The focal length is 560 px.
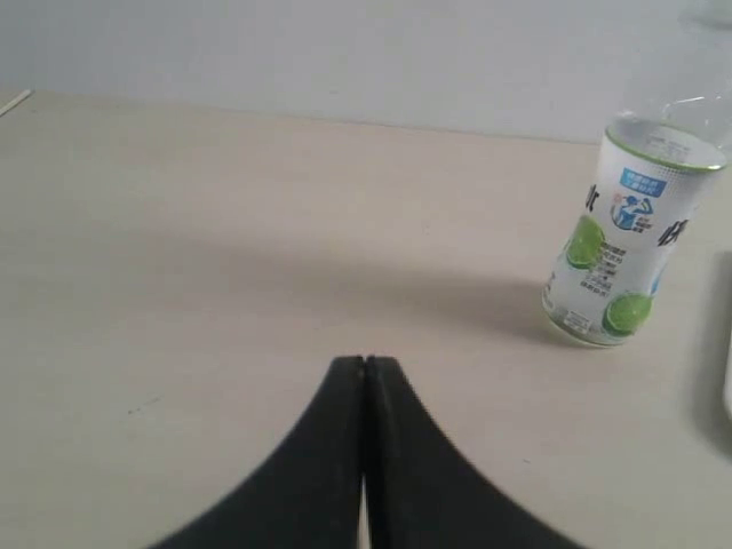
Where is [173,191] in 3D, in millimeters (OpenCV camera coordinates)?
(-167, -51, 496)

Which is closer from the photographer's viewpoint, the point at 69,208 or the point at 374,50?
the point at 69,208

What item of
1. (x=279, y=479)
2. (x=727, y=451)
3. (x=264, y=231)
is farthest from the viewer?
(x=264, y=231)

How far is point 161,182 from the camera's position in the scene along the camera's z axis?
0.507 meters

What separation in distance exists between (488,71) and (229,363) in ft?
1.435

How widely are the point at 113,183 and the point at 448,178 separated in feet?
1.025

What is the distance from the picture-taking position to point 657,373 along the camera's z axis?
0.368 m

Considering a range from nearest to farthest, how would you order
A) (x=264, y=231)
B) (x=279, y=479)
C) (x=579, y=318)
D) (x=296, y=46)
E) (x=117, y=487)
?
(x=279, y=479)
(x=117, y=487)
(x=579, y=318)
(x=264, y=231)
(x=296, y=46)

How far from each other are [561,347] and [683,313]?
0.371 ft

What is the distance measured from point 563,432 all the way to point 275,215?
280 mm

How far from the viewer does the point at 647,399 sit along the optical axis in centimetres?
34.8

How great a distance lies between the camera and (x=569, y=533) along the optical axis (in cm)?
27.3

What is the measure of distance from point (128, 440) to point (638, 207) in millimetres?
309

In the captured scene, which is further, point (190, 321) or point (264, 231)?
point (264, 231)

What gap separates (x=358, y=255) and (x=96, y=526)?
0.251m

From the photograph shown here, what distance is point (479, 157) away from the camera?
610 mm

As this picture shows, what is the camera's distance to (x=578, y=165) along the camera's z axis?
616mm

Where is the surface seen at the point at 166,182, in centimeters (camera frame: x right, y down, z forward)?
(-17.7, -6.0, 50.8)

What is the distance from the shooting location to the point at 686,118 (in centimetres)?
31.9

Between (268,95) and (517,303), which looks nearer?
(517,303)

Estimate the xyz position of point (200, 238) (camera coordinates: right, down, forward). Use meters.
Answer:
(-0.128, -0.009, 0.443)

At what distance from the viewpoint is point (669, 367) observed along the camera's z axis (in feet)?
1.222

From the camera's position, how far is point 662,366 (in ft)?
1.224
